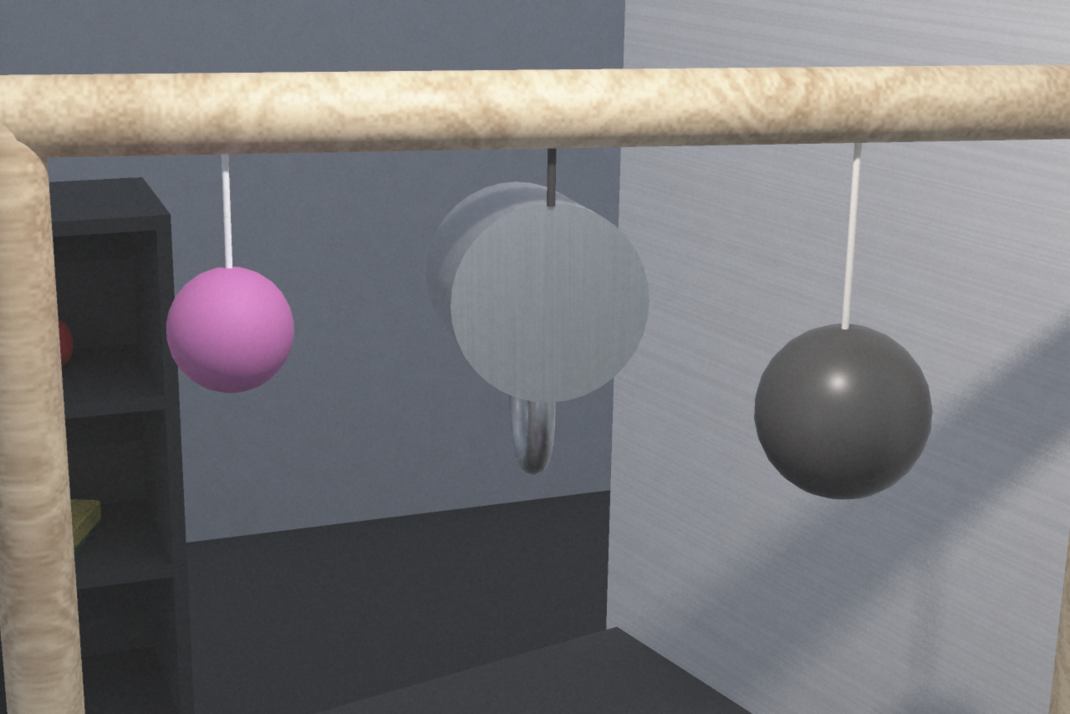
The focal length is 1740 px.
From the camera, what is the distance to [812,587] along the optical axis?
987 mm

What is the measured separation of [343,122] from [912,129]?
197mm

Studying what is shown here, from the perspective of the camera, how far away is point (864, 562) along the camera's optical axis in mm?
946

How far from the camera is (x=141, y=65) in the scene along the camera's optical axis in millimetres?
3079

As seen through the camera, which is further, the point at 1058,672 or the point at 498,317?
the point at 1058,672

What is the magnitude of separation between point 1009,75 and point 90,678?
162.0cm

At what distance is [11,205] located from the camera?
1.816ft

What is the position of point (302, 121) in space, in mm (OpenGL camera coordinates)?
(-75, 76, -562)

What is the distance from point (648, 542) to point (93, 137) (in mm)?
631

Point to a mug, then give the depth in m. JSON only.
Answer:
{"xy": [537, 302], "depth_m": 0.605}

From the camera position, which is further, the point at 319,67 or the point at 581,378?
the point at 319,67

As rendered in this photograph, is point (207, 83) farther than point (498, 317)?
No

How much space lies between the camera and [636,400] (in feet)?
3.621

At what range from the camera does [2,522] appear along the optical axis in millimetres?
586

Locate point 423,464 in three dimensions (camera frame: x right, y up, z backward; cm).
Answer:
(-22.4, -21.6, -349.2)

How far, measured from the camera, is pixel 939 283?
0.869m

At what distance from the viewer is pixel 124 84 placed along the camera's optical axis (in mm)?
555

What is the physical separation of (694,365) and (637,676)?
0.669 ft
